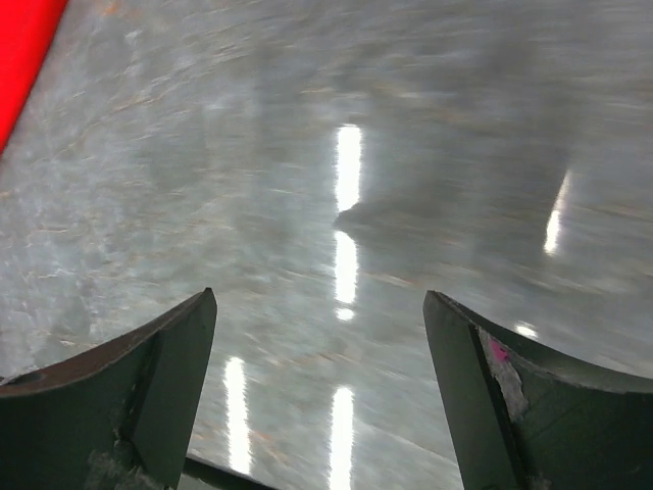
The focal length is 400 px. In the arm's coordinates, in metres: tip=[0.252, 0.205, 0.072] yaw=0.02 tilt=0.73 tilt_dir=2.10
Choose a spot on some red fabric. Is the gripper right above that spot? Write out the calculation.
Red fabric: pixel (28, 20)
Spot straight below the gripper: (365, 261)
Offset right in the picture ≈ -0.198 m
Offset up in the picture ≈ 0.128 m
Picture right, in the arm's axes = (cos(yaw), sin(yaw)) = (cos(0.02), sin(0.02)) = (1.000, 0.020)
Picture up, in the arm's axes = (-sin(yaw), cos(yaw)) = (-0.020, 1.000)
Move = offset right × picture right + offset up × picture up = -0.198 × (1.000, 0.020) + 0.128 × (-0.020, 1.000) = (-0.201, 0.124) m
New position = tip + move = (0.252, 0.205) + (-0.201, 0.124) = (0.051, 0.329) m
Length of the move = √((-0.201)² + 0.124²) = 0.236 m
Lined up (within 0.02 m)? 0.236 ≥ 0.02, so no
